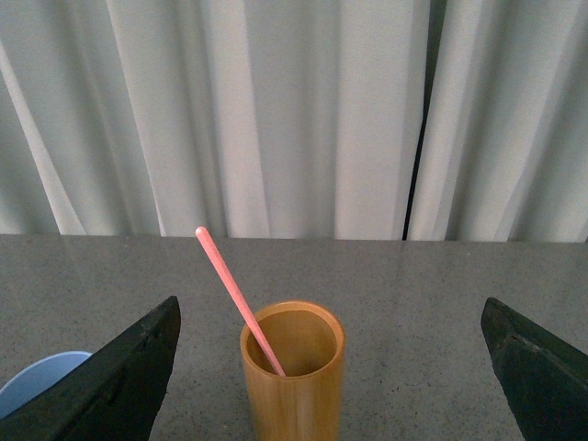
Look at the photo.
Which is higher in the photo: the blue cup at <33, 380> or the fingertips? In the photo, the fingertips appear higher than the blue cup at <33, 380>.
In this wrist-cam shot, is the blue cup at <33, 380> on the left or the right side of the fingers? Should be left.
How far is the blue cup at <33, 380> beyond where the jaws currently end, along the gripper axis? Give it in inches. Looks like 4.1 in.
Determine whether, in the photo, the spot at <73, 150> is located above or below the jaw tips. In the photo, the spot at <73, 150> is above the jaw tips.
